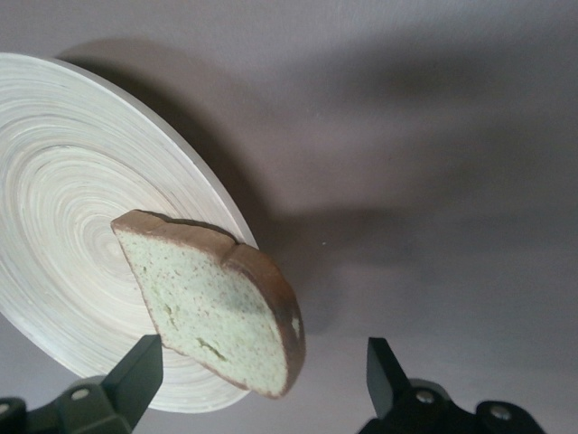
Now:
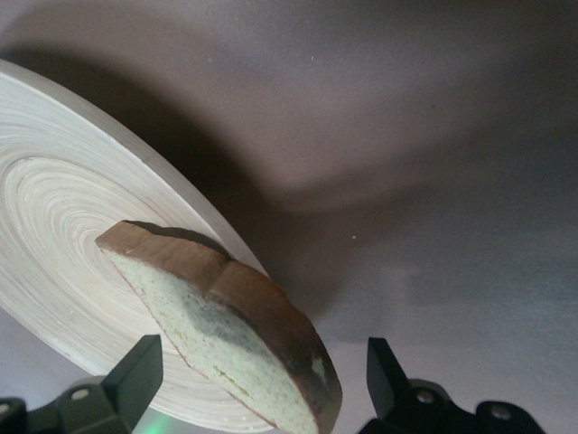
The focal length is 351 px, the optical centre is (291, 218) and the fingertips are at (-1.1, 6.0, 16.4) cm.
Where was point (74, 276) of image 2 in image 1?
[61, 257]
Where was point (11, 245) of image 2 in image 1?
[6, 221]
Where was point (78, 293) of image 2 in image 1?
[59, 274]
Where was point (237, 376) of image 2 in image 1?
[222, 340]
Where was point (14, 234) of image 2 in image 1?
[14, 211]
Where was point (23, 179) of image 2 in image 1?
[49, 163]
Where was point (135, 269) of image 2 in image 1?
[148, 248]
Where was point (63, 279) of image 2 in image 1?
[48, 259]
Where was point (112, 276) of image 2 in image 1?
[104, 259]
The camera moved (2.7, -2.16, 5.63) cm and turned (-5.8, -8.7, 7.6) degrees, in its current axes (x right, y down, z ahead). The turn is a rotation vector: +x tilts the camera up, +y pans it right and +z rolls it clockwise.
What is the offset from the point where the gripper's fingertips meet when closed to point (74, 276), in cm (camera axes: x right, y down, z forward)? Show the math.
Match in image 1: (61, 257)
Lens distortion: small
Without the rotation = (61, 257) rotated by (5.8, 8.7, -7.6) degrees = (136, 244)
Disparity in x = 136 - 74 = 62 px
Pixels from centre = 136 - 291 = -155 px
Depth = (focal length * move right - pixels from centre * move ahead) / disparity = (351 * 2.7 - (-155) * 5.63) / 62 = (947.7 - (-872.65)) / 62 = 1820.35 / 62 = 29.4 cm
Right of the camera ≈ -18.4 cm
Down from the camera ≈ 4.9 cm
From the fingertips = (right, down, depth) - fingertips = (-18.4, 4.9, 29.4) - (-1.1, 6.0, 16.4) = (-17.3, -1.1, 13.0) cm
If I closed now, would that point be between the fingertips? no
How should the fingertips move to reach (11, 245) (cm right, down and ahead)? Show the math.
Match in image 1: (6, 221)
Lens distortion: small
Without the rotation = (6, 221) rotated by (5.8, 8.7, -7.6) degrees = (86, 218)
Disparity in x = 86 - 11 = 75 px
Pixels from centre = 86 - 291 = -205 px
Depth = (focal length * move right - pixels from centre * move ahead) / disparity = (351 * 2.7 - (-205) * 5.63) / 75 = (947.7 - (-1154.15)) / 75 = 2101.85 / 75 = 28.0 cm
Right of the camera ≈ -22.7 cm
Down from the camera ≈ 2.2 cm
From the fingertips = (right, down, depth) - fingertips = (-22.7, 2.2, 28.0) - (-1.1, 6.0, 16.4) = (-21.6, -3.8, 11.6) cm
If I closed now, would that point be between the fingertips? no
